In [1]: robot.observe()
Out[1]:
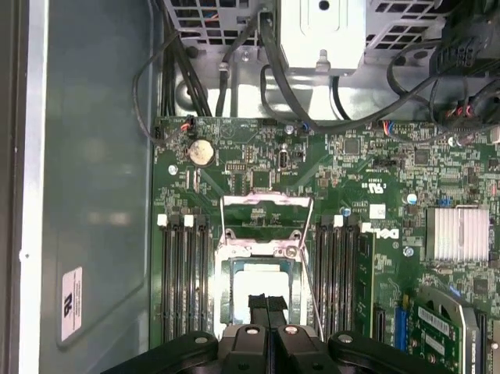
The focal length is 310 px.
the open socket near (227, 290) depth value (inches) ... 10
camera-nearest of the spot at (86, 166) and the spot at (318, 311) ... spot at (86, 166)
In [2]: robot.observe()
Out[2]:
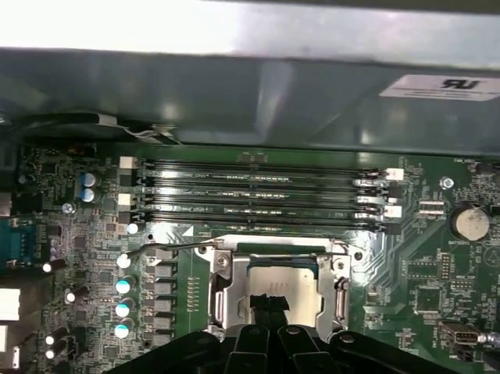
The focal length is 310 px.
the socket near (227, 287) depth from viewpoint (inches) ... 7
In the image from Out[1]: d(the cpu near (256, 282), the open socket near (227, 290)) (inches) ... 1
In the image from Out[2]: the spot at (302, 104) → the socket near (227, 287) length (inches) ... 5
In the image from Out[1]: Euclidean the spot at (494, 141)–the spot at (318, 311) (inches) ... 8
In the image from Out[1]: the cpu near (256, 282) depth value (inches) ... 10
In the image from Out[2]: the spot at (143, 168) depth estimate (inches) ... 7
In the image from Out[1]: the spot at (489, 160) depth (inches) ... 10
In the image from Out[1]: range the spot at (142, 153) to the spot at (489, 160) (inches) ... 11
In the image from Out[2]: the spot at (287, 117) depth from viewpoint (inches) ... 5
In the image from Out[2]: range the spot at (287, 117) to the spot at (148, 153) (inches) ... 4
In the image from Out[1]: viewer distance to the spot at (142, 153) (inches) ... 9
